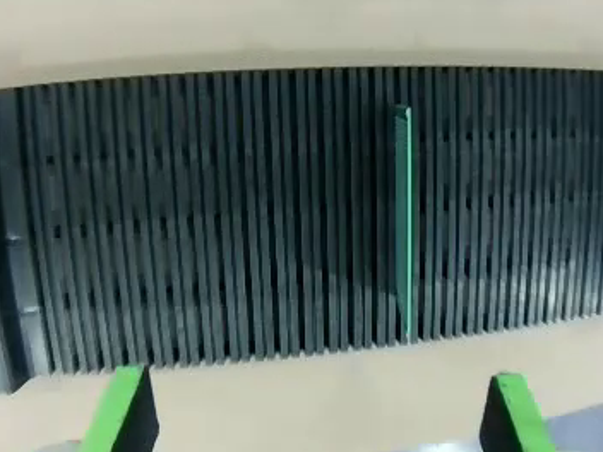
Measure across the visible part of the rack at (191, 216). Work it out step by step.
True size ~ 17.6 cm
Edges: (298, 69), (331, 351)
Size in pixels = sqrt((331 - 298)**2 + (351 - 69)**2) = 284 px
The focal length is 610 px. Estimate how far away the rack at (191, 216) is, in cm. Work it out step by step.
Depth = focal length * true size / size in pixels = 610 * 17.6 / 284 = 37.8 cm
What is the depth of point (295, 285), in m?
0.371
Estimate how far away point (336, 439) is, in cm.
42.0
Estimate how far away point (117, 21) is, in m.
0.345
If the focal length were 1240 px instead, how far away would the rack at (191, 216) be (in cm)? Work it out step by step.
Depth = focal length * true size / size in pixels = 1240 * 17.6 / 284 = 76.8 cm
